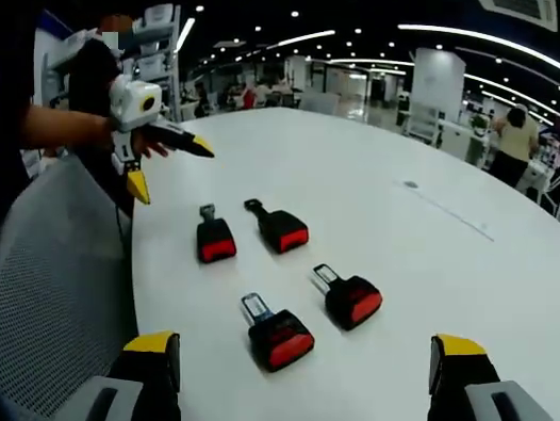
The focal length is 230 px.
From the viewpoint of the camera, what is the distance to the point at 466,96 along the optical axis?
10.805ft

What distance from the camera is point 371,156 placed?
0.68 m

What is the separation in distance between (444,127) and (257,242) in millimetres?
3337

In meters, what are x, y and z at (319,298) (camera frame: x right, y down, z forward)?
(0.045, 0.102, 0.243)

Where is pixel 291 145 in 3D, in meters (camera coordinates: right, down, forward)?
(0.036, -0.225, 0.759)

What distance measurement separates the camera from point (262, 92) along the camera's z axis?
5.46m

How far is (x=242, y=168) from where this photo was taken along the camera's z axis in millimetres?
579

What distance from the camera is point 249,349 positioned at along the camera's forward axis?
19.2 cm

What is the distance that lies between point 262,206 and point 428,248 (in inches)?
11.88

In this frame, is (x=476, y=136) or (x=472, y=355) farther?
(x=476, y=136)

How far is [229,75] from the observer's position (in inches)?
228.75

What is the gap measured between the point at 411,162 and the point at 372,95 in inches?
241.31

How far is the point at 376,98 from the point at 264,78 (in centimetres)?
333.2

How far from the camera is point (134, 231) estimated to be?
362mm

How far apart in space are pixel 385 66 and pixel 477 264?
668.6 centimetres

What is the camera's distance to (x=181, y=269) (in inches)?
11.31

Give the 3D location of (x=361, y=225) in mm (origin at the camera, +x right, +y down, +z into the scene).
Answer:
(136, 24, 361)

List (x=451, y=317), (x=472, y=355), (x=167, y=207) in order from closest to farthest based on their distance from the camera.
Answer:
(x=472, y=355) < (x=451, y=317) < (x=167, y=207)

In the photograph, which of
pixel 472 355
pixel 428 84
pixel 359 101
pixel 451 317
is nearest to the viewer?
pixel 472 355

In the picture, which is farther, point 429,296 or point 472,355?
point 429,296

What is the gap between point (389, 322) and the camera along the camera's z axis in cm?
20.7

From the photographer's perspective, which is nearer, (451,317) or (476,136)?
(451,317)

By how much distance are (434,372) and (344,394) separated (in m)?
0.12
